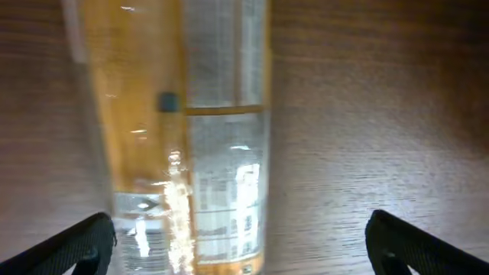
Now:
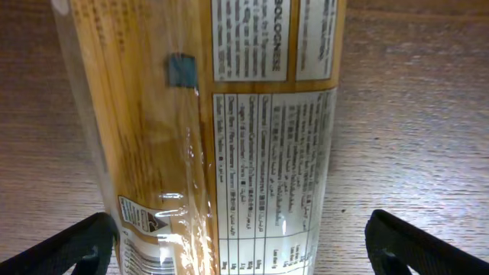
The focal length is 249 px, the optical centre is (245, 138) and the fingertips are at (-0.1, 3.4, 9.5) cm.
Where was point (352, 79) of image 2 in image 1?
[283, 101]
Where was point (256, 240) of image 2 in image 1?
[220, 212]
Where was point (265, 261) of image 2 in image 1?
[227, 228]
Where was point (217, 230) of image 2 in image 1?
[193, 206]
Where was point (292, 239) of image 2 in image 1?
[245, 211]
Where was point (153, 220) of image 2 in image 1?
[147, 202]
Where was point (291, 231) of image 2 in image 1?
[245, 205]
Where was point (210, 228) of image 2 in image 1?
[189, 204]
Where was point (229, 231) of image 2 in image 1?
[201, 206]
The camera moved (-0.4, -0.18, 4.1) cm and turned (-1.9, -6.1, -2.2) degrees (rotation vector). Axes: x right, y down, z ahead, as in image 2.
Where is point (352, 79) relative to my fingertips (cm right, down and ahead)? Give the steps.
Same point in image 1: (283, 101)
Lens distortion: small
With the camera's turn undone = (283, 101) rotated by (1.9, 6.1, 2.2) degrees = (313, 94)
Disparity in x = 313 - 352 = -39 px
Pixels from centre = 313 - 245 = 68 px
Depth = (focal length · move right - pixels from centre · move ahead) / disparity = (249 · (-0.4) - 68 · 4.1) / (-39) = (-99.6 - 278.8) / (-39) = -378.4 / (-39) = 9.7 cm
Right of the camera = (x - centre x) · depth / focal length = (352 - 245) · 9.7 / 249 = 4.2 cm
Down from the camera = (y - centre y) · depth / focal length = (79 - 138) · 9.7 / 249 = -2.3 cm
Offset = (right, down, depth) - fingertips = (4.2, -2.3, 9.7) - (-0.1, 3.4, 9.5) = (4.3, -5.7, 0.2) cm
Between the fingers? no
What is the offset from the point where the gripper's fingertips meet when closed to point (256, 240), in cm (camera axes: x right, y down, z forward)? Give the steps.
Same point in image 1: (220, 212)
Lens distortion: small
With the camera's turn undone = (220, 212) rotated by (1.9, 6.1, 2.2) degrees = (244, 202)
Disparity in y = 202 - 240 = -38 px
Pixels from centre = 202 - 138 = 64 px
Depth = (focal length · move down - pixels from centre · move ahead) / disparity = (249 · (-0.18) - 64 · 4.1) / (-38) = (-44.82 - 262.4) / (-38) = -307.22 / (-38) = 8.1 cm
Right of the camera = (x - centre x) · depth / focal length = (256 - 245) · 8.1 / 249 = 0.4 cm
Down from the camera = (y - centre y) · depth / focal length = (240 - 138) · 8.1 / 249 = 3.3 cm
Offset = (right, down, depth) - fingertips = (0.4, 3.3, 8.1) - (-0.1, 3.4, 9.5) = (0.5, -0.1, -1.4) cm
Between the fingers? yes
